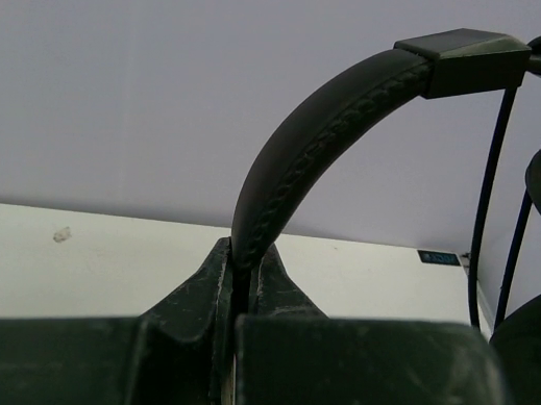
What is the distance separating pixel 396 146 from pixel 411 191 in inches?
5.15

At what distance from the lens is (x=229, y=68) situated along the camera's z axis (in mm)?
529

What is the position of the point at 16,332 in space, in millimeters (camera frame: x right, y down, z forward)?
(-22, 11, 34)

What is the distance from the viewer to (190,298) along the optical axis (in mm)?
92

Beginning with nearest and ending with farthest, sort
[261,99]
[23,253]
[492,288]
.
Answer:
[261,99] < [23,253] < [492,288]

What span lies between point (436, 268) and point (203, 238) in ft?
1.69

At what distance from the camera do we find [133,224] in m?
0.72

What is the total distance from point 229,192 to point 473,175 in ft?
1.46

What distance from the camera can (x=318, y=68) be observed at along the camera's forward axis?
21.39 inches

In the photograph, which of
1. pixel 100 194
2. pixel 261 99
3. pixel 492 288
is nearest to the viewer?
pixel 261 99

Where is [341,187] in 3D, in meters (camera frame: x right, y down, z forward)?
(0.128, -0.026, 0.741)

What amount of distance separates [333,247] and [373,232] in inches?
3.80

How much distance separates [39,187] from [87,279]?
174 mm

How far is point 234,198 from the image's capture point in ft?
2.41

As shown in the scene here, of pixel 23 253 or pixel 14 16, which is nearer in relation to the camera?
pixel 14 16

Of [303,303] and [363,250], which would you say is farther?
[363,250]

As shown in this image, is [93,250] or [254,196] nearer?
[254,196]

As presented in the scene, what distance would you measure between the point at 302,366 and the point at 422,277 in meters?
0.91

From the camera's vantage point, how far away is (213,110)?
580mm

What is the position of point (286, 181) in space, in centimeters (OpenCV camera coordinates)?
(0.4, -0.5, 10.2)

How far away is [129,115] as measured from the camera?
0.57 metres

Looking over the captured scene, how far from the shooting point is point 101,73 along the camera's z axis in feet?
1.69

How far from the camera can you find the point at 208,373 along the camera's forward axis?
6.8 centimetres
